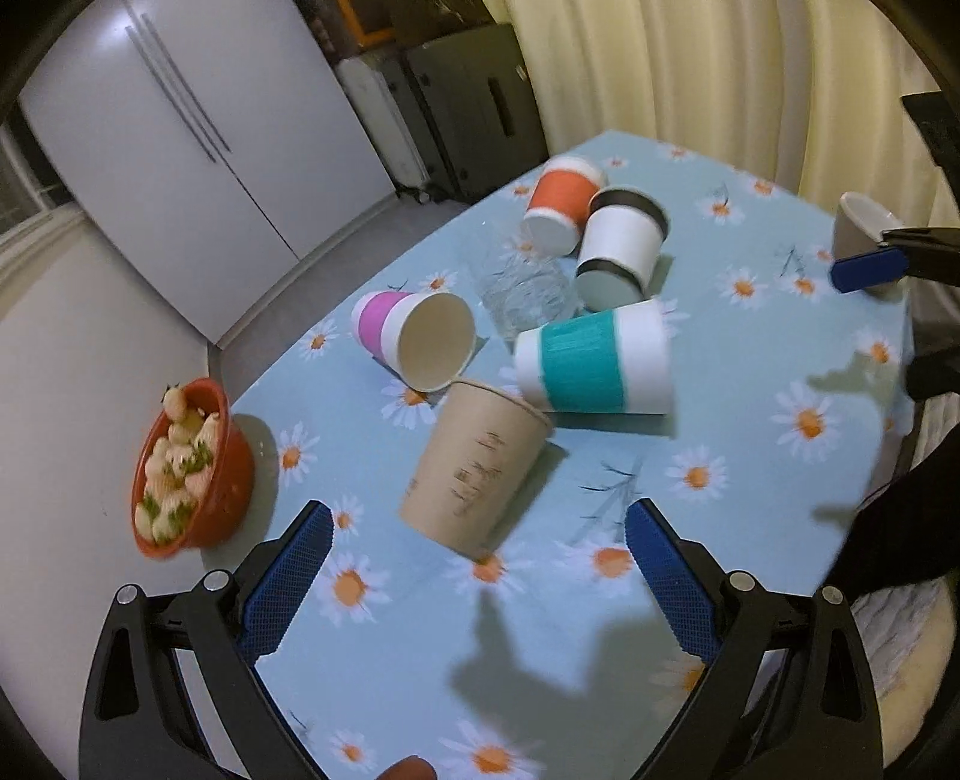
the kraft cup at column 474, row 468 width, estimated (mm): 60
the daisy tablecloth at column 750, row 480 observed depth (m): 0.188
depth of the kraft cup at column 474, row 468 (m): 0.191
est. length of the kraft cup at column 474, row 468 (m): 0.088
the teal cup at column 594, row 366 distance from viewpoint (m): 0.199
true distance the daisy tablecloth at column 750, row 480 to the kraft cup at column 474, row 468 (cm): 17.7
